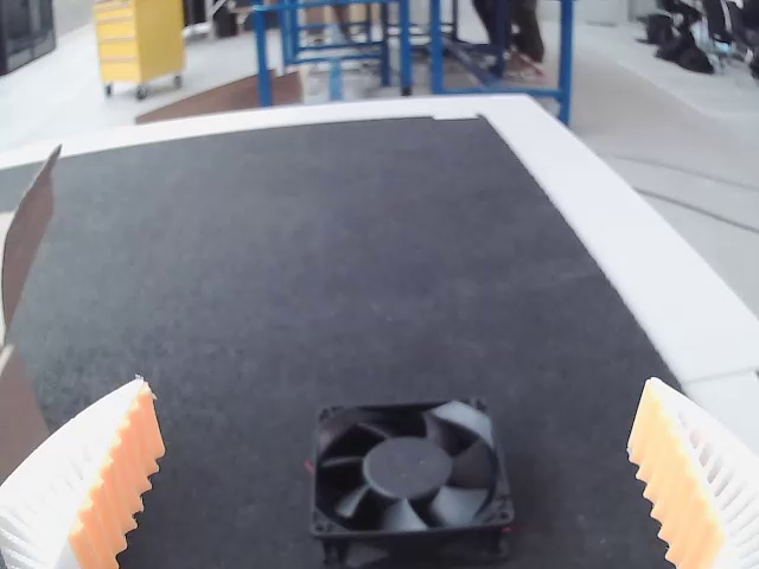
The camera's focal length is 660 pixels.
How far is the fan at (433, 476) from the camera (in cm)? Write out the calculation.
Real size: about 9.3 cm
Edges: (314, 483), (505, 472)
Size in the image = sqrt((505 - 314)^2 + (483 - 472)^2) = 191 px
Distance from the camera = focal length * real size / size in the image = 660 * 9.3 / 191 = 32.1 cm
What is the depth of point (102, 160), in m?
0.875
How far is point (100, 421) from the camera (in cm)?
11.3
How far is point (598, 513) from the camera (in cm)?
31.4
